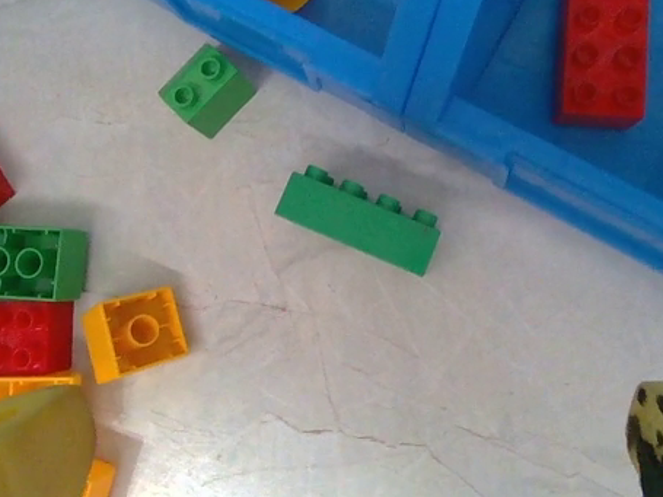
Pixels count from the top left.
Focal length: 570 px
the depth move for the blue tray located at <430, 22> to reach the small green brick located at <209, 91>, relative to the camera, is farther
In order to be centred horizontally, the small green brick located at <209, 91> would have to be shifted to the right.
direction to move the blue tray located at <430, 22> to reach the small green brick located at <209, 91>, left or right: left
